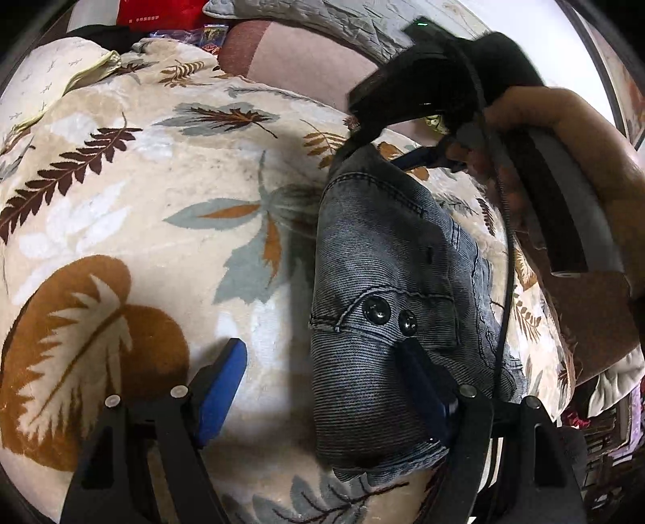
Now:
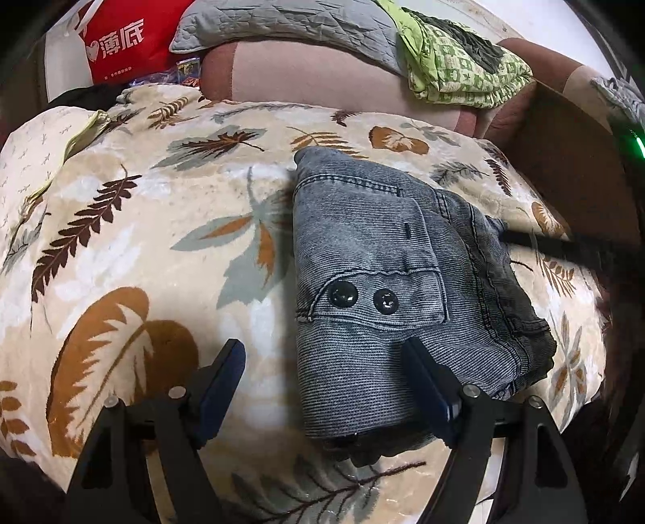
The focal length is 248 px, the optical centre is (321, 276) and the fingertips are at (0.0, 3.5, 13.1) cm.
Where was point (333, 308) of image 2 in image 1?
[367, 323]
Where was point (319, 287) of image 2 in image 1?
[353, 297]
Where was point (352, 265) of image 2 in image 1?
[385, 280]
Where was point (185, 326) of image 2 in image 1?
[174, 318]
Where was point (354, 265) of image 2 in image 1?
[387, 281]
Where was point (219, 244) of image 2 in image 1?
[221, 228]
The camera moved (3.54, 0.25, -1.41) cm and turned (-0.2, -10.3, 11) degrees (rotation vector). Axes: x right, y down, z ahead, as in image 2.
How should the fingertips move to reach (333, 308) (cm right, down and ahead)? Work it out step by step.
Same point in image 1: (367, 323)
Lens distortion: small
Without the rotation = (367, 323) rotated by (0.2, 10.3, -11) degrees = (424, 310)
Shift in x = 424 - 333 = 91 px
Pixels from centre = 424 - 321 = 103 px
Depth = (focal length × move right - pixels from centre × move ahead) / shift = (248 × 3.54 - 103 × (-1.41)) / 91 = (877.92 - (-145.23)) / 91 = 1023.15 / 91 = 11.2 cm
Right of the camera = (x - centre x) × depth / focal length = (333 - 321) × 11.2 / 248 = 0.5 cm
Down from the camera = (y - centre y) × depth / focal length = (308 - 276) × 11.2 / 248 = 1.4 cm
Offset = (right, down, depth) - fingertips = (0.5, 1.4, 11.2) - (0.0, 3.5, 13.1) = (0.5, -2.1, -1.9) cm
Is that point where the fingertips would close? no
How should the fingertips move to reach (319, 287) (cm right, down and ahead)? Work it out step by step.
Same point in image 1: (353, 297)
Lens distortion: small
Without the rotation = (353, 297) rotated by (0.2, 10.3, -11) degrees = (403, 286)
Shift in x = 403 - 319 = 84 px
Pixels from centre = 403 - 321 = 82 px
Depth = (focal length × move right - pixels from centre × move ahead) / shift = (248 × 3.54 - 82 × (-1.41)) / 84 = (877.92 - (-115.62)) / 84 = 993.54 / 84 = 11.8 cm
Right of the camera = (x - centre x) × depth / focal length = (319 - 321) × 11.8 / 248 = -0.1 cm
Down from the camera = (y - centre y) × depth / focal length = (287 - 276) × 11.8 / 248 = 0.5 cm
Offset = (right, down, depth) - fingertips = (-0.1, 0.5, 11.8) - (0.0, 3.5, 13.1) = (-0.1, -3.0, -1.3) cm
Is that point where the fingertips would close? no
